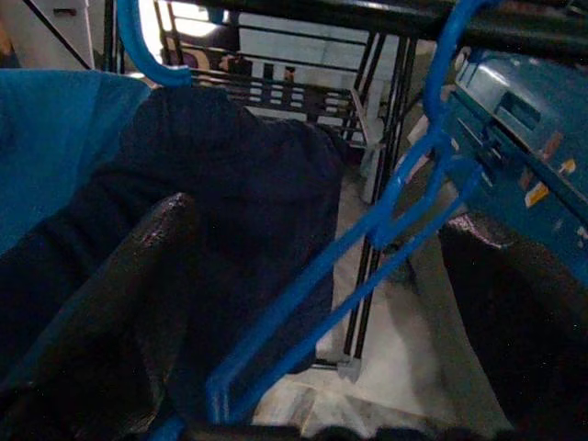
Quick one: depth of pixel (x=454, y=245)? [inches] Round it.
4 in

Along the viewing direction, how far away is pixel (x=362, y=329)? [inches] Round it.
34 in

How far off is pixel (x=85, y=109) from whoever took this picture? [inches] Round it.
11 in

